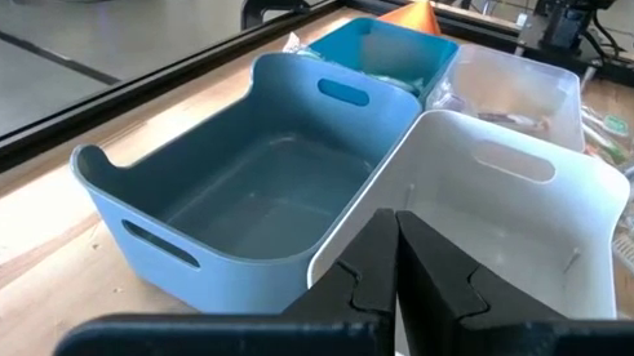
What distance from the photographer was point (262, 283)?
0.633 feet

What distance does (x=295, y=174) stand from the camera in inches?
13.72

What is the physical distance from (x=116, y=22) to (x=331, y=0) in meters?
2.560

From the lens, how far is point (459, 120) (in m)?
0.292

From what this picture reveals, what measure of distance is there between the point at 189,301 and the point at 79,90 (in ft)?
7.093

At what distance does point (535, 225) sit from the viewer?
29.7cm

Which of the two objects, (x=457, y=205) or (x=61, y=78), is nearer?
(x=457, y=205)

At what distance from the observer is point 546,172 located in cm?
27.7

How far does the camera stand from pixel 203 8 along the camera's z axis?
3164mm

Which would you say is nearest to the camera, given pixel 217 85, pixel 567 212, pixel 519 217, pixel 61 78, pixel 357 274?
pixel 357 274

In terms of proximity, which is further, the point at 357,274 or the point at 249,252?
the point at 249,252

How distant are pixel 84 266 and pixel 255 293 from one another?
0.129 m

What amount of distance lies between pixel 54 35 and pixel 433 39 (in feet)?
8.997

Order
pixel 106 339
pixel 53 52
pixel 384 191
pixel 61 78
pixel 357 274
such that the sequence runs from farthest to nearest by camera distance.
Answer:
pixel 53 52 > pixel 61 78 > pixel 384 191 > pixel 357 274 > pixel 106 339

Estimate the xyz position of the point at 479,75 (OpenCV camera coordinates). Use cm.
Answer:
(18.9, -11.9, 46.6)

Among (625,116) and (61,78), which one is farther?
(61,78)

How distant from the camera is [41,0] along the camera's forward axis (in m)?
2.928

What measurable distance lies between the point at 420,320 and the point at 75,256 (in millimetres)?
257

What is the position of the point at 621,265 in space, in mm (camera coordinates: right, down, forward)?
(218, 63, 280)

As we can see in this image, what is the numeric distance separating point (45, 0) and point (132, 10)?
54.9 cm

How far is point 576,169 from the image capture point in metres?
0.265

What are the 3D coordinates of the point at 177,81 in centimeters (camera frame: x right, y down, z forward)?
(-14.6, -10.2, 45.1)

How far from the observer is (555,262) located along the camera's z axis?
0.286 metres
